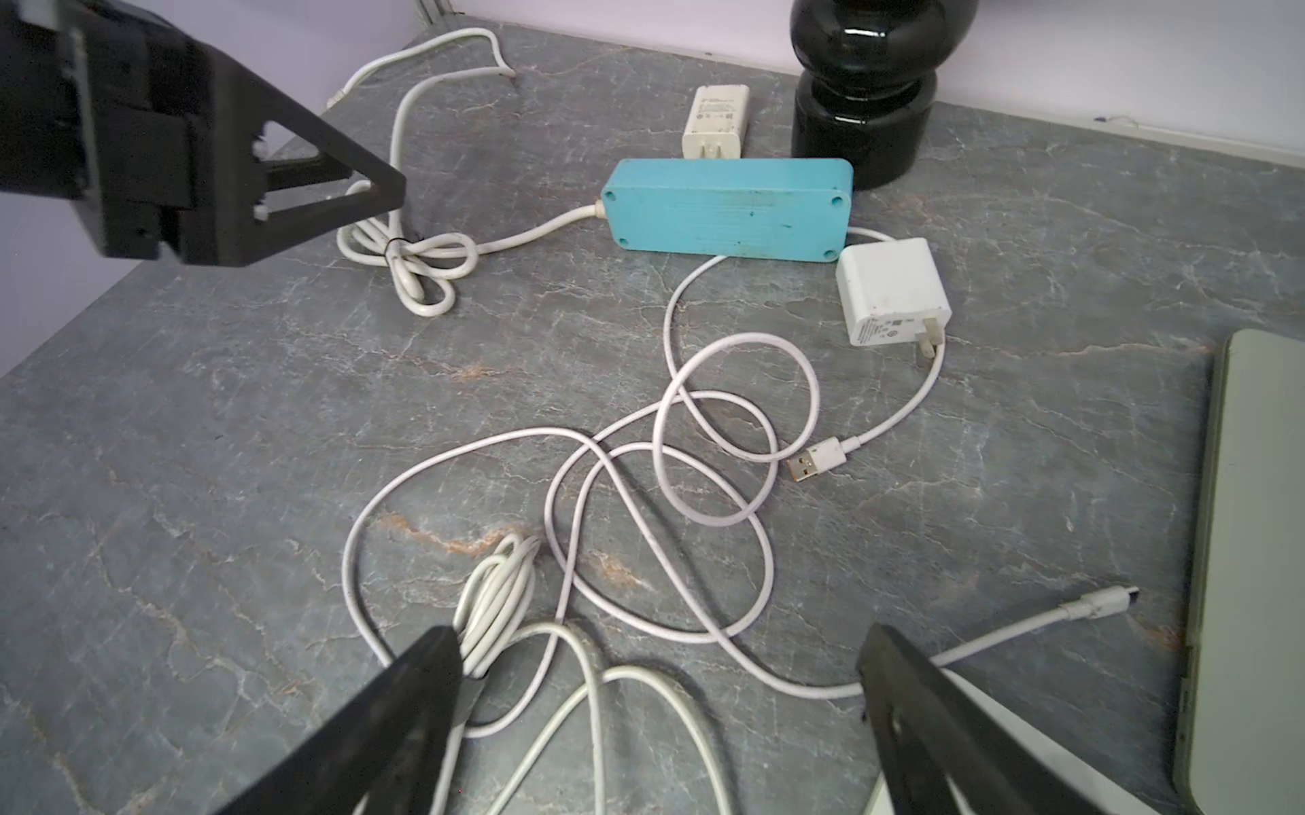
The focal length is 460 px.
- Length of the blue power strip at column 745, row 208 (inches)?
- About 5.9 in.
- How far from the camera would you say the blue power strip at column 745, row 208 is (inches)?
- About 10.9 in.
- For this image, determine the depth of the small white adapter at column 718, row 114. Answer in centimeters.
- About 34.1 cm.
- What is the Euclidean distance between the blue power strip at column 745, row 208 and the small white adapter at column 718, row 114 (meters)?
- About 0.112 m.
